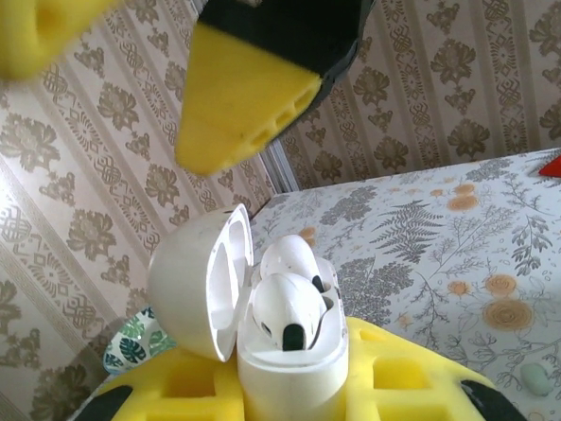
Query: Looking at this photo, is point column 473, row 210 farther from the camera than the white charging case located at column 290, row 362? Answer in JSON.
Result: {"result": true}
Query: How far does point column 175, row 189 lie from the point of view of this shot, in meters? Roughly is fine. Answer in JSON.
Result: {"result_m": 0.63}
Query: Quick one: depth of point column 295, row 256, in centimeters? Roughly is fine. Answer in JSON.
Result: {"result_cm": 9}
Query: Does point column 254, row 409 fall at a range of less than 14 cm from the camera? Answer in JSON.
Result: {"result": true}
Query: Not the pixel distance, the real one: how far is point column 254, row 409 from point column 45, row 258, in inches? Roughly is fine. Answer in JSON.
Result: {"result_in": 19}
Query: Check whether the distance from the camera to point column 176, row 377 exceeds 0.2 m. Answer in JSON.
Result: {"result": false}
